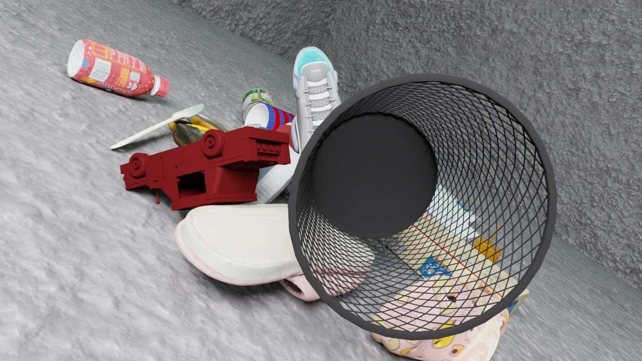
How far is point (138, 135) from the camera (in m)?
0.60
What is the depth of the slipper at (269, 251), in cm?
45.2
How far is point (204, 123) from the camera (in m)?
0.72
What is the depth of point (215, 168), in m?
0.40
